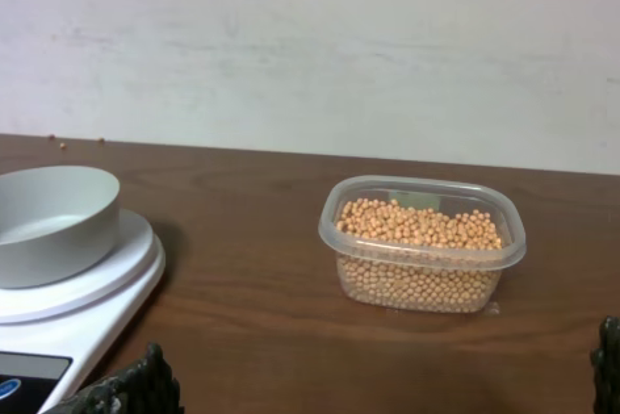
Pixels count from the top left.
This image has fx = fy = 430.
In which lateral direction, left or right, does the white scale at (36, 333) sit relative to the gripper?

left

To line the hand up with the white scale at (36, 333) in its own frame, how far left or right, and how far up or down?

left: 0.226 metres and down: 0.113 metres

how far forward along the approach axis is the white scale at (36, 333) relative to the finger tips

0.154 metres

